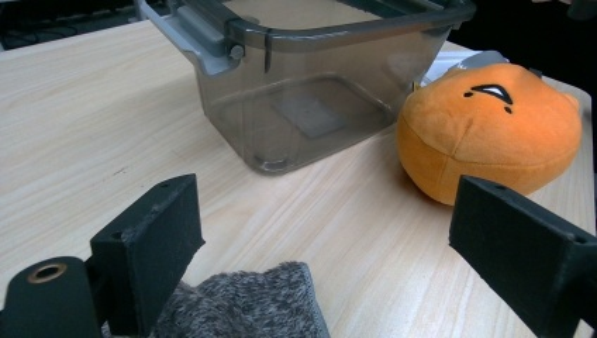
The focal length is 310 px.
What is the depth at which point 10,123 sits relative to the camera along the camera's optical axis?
0.887 feet

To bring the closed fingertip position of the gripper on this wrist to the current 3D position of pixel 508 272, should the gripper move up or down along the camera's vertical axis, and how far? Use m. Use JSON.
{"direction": "down", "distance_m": 0.018}

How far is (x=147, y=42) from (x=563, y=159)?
1.519 ft

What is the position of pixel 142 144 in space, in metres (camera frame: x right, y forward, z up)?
(-0.139, 0.273, 0.022)

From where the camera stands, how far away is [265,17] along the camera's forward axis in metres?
0.312

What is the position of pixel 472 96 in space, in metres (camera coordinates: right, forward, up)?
(0.119, 0.208, 0.050)

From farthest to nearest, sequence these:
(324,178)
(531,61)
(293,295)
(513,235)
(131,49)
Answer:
(531,61) > (131,49) > (324,178) > (293,295) > (513,235)

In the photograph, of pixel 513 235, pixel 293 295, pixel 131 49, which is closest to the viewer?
pixel 513 235

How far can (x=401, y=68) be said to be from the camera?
263 mm

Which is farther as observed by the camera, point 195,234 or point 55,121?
point 55,121

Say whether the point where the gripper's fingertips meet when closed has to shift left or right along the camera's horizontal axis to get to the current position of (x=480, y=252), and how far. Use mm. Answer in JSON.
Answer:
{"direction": "right", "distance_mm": 41}

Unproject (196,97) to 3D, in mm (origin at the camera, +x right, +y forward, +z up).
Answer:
(-111, 333, 78)

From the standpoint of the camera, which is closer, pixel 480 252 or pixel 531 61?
pixel 480 252

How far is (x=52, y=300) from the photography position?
0.162 ft

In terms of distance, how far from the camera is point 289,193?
254 mm

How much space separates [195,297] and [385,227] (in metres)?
0.150

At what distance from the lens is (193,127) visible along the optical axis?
29.7 centimetres

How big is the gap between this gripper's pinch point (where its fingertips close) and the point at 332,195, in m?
0.147

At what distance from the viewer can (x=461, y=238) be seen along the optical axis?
9.2 centimetres

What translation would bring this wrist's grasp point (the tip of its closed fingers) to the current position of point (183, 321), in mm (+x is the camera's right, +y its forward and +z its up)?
(-64, 30, -65)

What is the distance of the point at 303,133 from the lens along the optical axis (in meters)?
0.242

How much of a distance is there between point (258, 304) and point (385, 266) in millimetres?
96

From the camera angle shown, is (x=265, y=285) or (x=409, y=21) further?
(x=409, y=21)

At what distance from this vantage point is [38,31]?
1636 mm

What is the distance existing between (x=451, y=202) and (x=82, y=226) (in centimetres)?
26.9

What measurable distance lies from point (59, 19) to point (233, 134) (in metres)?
2.167

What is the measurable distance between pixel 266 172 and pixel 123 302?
0.202 metres
